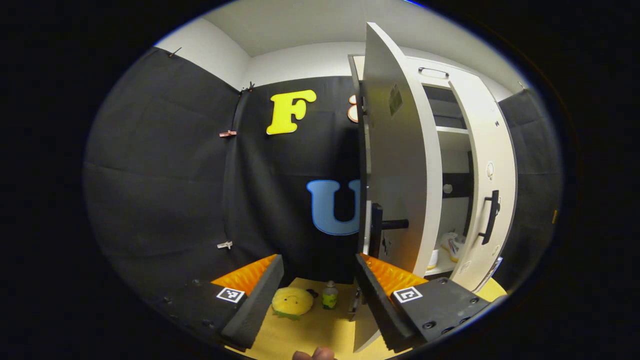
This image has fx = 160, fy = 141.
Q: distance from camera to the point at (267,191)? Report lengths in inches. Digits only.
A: 33.0
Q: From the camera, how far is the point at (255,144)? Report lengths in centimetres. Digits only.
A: 86.9
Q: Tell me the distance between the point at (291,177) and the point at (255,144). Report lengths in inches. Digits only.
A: 12.7
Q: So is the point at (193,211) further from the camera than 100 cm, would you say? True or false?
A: false
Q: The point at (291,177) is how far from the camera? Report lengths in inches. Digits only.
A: 33.1
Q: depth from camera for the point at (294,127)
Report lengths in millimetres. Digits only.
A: 842
